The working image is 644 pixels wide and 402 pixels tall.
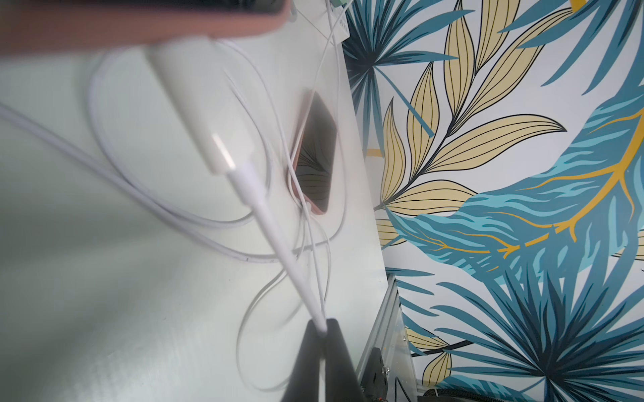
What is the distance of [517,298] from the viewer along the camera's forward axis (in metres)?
0.451

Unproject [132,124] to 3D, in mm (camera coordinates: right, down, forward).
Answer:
(-100, -37, 119)

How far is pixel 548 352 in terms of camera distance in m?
0.445

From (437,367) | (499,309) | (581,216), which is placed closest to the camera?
(581,216)

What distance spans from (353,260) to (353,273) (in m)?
0.019

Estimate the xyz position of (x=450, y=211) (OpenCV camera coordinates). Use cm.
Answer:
(27.4, 2.4, 47.5)

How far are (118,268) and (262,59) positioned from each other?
8.13 inches

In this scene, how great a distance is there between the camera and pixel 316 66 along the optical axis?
341mm

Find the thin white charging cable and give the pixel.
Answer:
(263, 213)

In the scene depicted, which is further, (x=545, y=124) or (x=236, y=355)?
(x=545, y=124)

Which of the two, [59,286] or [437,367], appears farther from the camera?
[437,367]

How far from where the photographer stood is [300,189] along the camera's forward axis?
0.246 metres

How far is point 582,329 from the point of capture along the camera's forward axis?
1.362ft

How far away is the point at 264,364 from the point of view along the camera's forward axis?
0.170 metres

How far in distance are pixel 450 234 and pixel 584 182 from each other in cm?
21.8

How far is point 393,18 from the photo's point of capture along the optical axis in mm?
460

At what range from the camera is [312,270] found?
243 millimetres

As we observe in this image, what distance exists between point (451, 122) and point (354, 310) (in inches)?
14.98
